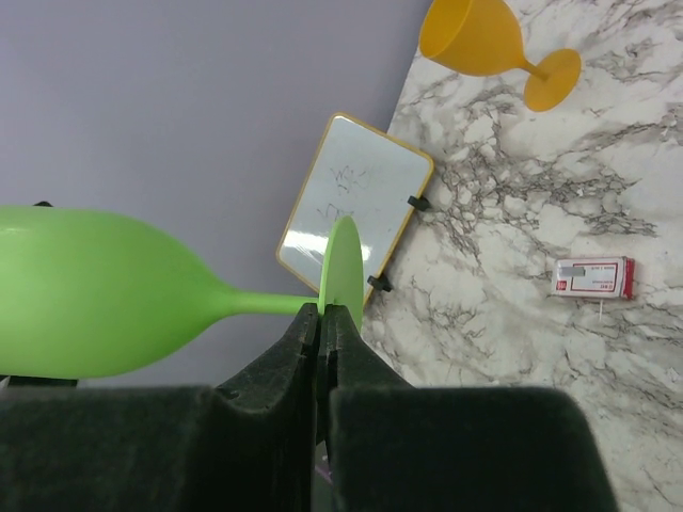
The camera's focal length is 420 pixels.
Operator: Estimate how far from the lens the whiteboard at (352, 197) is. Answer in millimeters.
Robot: 706
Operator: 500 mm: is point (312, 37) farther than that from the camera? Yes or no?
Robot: yes
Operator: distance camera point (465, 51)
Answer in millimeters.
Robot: 417
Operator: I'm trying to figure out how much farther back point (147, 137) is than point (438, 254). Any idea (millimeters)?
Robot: 113
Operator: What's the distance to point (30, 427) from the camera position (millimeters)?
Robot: 32
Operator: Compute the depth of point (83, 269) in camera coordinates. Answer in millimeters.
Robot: 161
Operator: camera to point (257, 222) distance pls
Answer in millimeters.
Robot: 840
